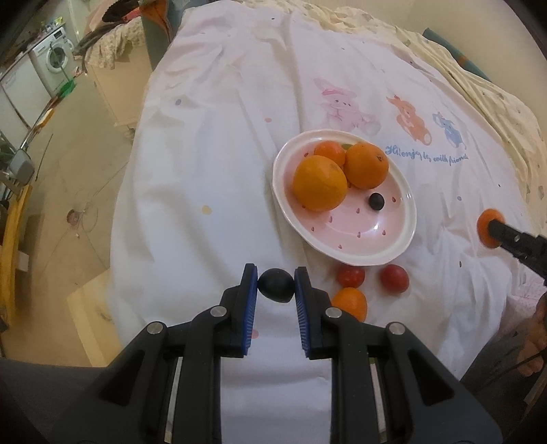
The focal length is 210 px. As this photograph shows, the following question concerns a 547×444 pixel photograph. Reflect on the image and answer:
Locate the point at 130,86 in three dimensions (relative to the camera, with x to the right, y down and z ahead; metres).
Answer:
(-0.537, -0.494, 0.527)

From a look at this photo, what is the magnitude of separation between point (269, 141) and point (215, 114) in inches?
3.32

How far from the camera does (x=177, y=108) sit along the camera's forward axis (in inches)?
9.50

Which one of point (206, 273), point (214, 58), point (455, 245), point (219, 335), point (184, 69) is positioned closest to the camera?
point (219, 335)

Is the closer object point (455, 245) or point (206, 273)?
point (206, 273)

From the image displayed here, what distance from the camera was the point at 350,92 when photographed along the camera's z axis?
1.149ft

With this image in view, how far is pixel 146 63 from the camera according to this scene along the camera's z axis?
460 mm

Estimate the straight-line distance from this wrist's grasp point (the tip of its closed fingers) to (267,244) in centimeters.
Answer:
7.9

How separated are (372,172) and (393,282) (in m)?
0.134

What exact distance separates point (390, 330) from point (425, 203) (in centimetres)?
29.0

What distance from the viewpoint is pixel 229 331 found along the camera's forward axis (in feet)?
0.227

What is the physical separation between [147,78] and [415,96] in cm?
85.0

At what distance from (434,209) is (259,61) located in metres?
0.424

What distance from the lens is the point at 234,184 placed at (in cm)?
22.3

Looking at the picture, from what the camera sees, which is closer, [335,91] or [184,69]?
[184,69]

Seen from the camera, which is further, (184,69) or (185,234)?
(184,69)

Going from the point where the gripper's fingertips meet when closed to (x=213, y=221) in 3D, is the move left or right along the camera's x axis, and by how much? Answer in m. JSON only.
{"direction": "left", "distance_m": 0.059}

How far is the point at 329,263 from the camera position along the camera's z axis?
219 mm

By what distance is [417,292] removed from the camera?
0.208 metres

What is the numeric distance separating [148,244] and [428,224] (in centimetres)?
36.3

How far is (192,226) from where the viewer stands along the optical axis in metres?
0.191

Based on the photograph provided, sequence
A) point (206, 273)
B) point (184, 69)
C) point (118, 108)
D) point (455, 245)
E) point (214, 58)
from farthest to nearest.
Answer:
1. point (118, 108)
2. point (214, 58)
3. point (184, 69)
4. point (455, 245)
5. point (206, 273)

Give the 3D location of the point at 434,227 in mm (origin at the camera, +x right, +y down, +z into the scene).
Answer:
(244, 12, 256)

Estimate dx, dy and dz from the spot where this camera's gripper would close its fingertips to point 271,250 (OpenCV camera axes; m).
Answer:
(-0.003, -0.004, 0.077)

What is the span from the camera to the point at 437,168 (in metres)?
0.306

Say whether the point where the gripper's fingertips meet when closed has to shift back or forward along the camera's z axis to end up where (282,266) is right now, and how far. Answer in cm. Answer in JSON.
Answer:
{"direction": "forward", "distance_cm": 7.4}

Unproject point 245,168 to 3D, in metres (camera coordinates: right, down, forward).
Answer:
(-0.033, -0.058, 0.236)
